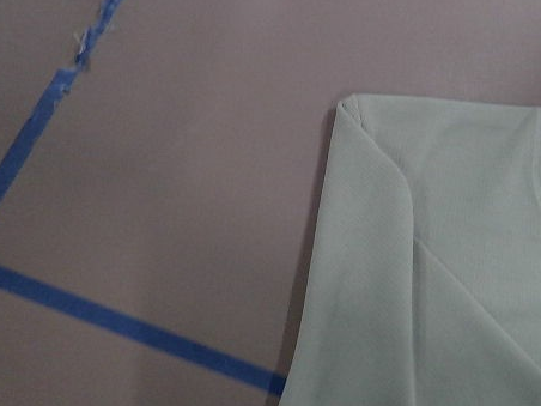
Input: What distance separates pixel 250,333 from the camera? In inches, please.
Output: Its depth is about 11.9 in.
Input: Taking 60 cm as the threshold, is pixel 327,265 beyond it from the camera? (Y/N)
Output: N
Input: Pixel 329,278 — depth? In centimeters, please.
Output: Looks like 32.2 cm.
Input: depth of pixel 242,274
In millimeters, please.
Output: It's 312 mm away.
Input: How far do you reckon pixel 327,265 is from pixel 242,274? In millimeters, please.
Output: About 50 mm.
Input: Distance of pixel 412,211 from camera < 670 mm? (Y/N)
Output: Y
